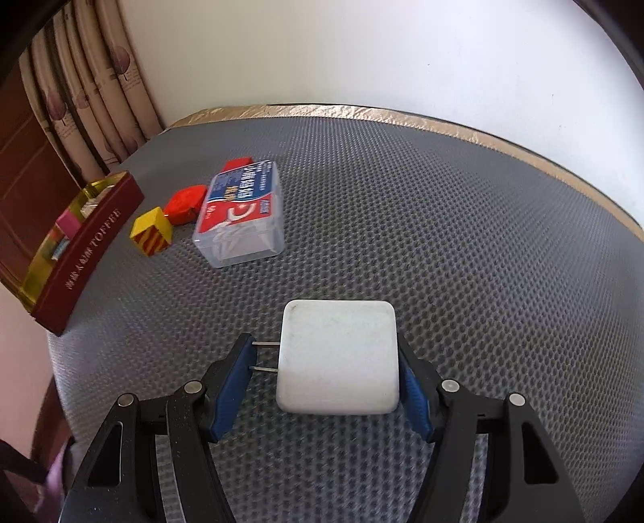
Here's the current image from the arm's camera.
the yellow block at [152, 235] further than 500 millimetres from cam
No

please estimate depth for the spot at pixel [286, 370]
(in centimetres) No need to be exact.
9 centimetres

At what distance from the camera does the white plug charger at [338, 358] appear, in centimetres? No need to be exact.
9 centimetres

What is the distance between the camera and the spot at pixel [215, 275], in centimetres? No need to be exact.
17 centimetres

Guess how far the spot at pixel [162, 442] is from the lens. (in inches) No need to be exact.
3 inches

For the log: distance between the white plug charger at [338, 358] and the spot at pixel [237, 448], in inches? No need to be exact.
3 inches

